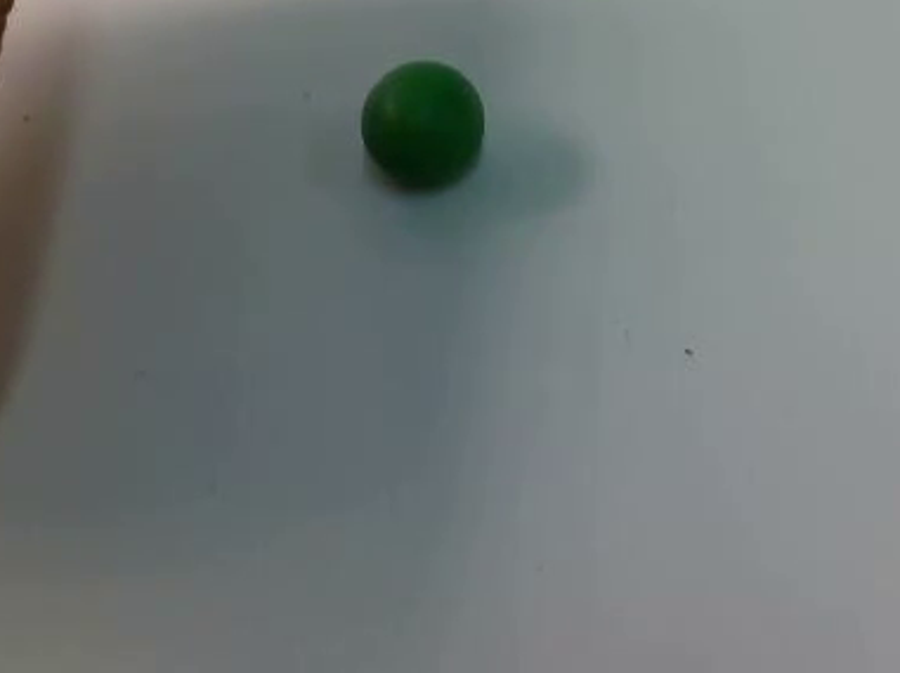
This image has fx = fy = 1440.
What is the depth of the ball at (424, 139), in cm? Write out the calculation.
Actual size ≈ 4.8 cm
Edge pixels: (424, 60), (424, 192)
Apparent size = 192 - 60 = 132 px
Distance from the camera = focal length · actual size / apparent size = 1440 · 4.8 / 132 = 52.4 cm
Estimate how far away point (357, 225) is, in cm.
51.9
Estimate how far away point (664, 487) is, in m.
0.437
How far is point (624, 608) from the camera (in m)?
0.415
